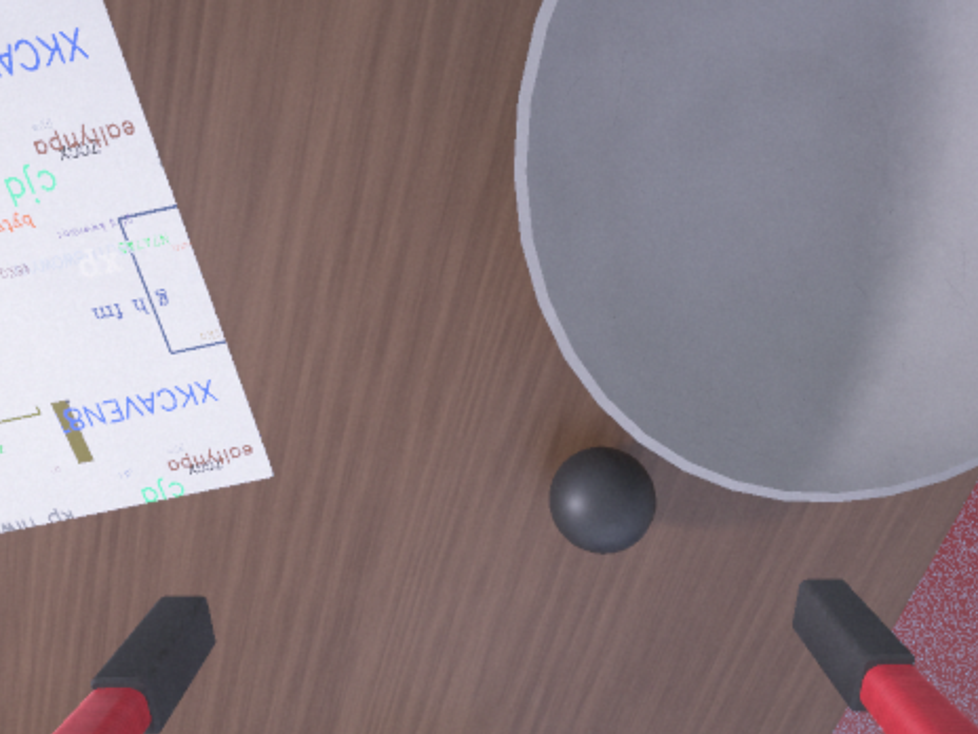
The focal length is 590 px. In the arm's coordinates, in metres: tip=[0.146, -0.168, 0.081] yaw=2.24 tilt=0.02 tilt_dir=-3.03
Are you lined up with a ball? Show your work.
Ball: at (601, 500)
Going straight down, the gripper lands at: (494, 398)
Offset right in the image ~ 0.036 m
Offset up in the image ~ -0.026 m
Image right, in the arm's axes = (cos(yaw), sin(yaw)) = (cos(2.24), sin(2.24)) = (-0.620, 0.784)
Image up, in the arm's axes = (-sin(yaw), cos(yaw)) = (-0.784, -0.620)
Move = offset right * image right + offset up * image up = 0.036 * (-0.620, 0.784) + (-0.026) * (-0.784, -0.620) = (-0.002, 0.044) m
Goal = tip + move = (0.146, -0.168) + (-0.002, 0.044) = (0.144, -0.124) m
Length of the move = sqrt((-0.002)**2 + 0.044**2) = 0.044 m
Lined up (within 0.02 m)? 0.044 >= 0.02, so no
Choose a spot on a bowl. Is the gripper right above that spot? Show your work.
Bowl: at (795, 230)
Going straight down, the gripper lands at: (494, 398)
Offset right in the image ~ 0.109 m
Offset up in the image ~ 0.062 m
Image right, in the arm's axes = (cos(yaw), sin(yaw)) = (cos(2.24), sin(2.24)) = (-0.620, 0.784)
Image up, in the arm's axes = (-sin(yaw), cos(yaw)) = (-0.784, -0.620)
Move = offset right * image right + offset up * image up = 0.109 * (-0.620, 0.784) + 0.062 * (-0.784, -0.620) = (-0.116, 0.047) m
Goal = tip + move = (0.146, -0.168) + (-0.116, 0.047) = (0.030, -0.121) m
Length of the move = sqrt((-0.116)**2 + 0.047**2) = 0.125 m
Lined up (within 0.02 m)? 0.125 >= 0.02, so no
